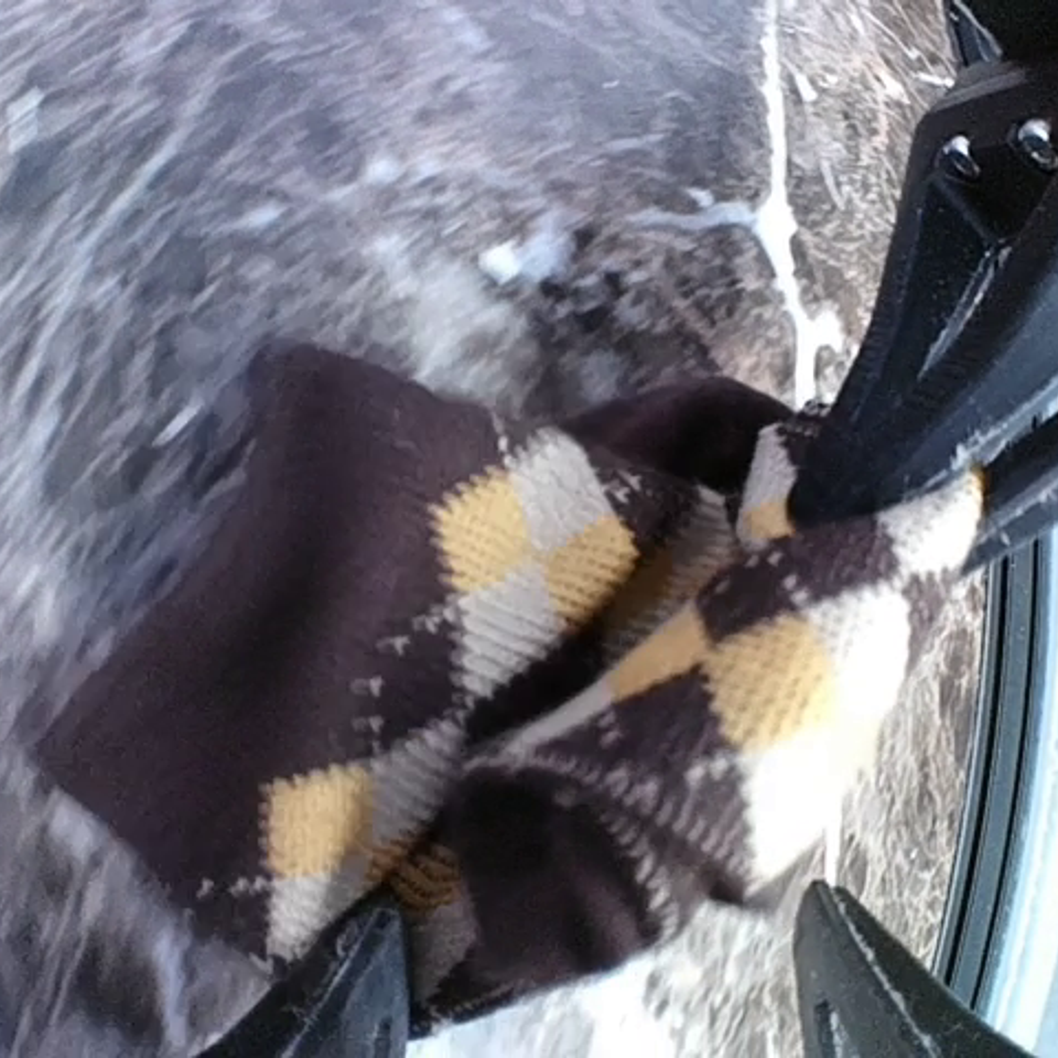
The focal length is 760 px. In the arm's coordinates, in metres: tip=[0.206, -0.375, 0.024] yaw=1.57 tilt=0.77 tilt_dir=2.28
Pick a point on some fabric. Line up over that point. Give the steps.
Fabric: pixel (541, 682)
Where the gripper would land: (519, 880)
Gap right in the image ≈ -0.008 m, after correcting for the viewing angle (in raw pixels, the point is right of the landing spot)
Gap up in the image ≈ 0.034 m
Image right, in the arm's axes = (cos(yaw), sin(yaw)) = (cos(1.57), sin(1.57)) = (0.001, 1.000)
Image up, in the arm's axes = (-sin(yaw), cos(yaw)) = (-1.000, 0.001)
Move = gap right × image right + gap up × image up = -0.008 × (0.001, 1.000) + 0.034 × (-1.000, 0.001) = (-0.034, -0.008) m
Goal = tip + move = (0.206, -0.375) + (-0.034, -0.008) = (0.172, -0.383) m
Length of the move = √((-0.034)² + (-0.008)²) = 0.035 m
Lined up before the move (within 0.02 m)? 0.035 ≥ 0.02, so no
